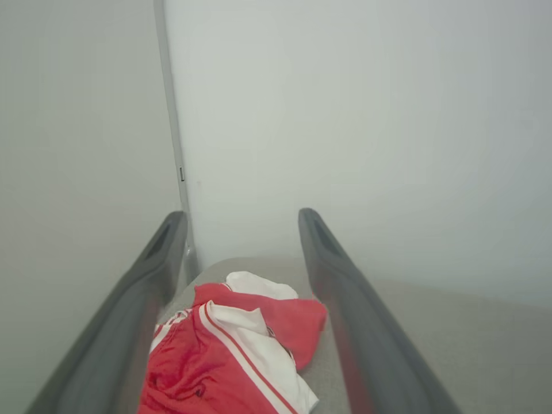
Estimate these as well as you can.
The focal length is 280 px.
Operator: Which lies at a shorter distance from the camera: the point at (57, 91) or the garment at (228, 356)?
Robot: the garment at (228, 356)
Operator: Under 800 millimetres from the camera, the point at (397, 181)? Answer yes or no.
Robot: yes
Operator: Give the depth of the point at (456, 208) relative to the camera.
Robot: 556 millimetres
Operator: what depth is the point at (260, 120) at
Robot: 602 millimetres
Operator: Which is the far one, the point at (402, 127) or the point at (436, 354)?
Robot: the point at (402, 127)
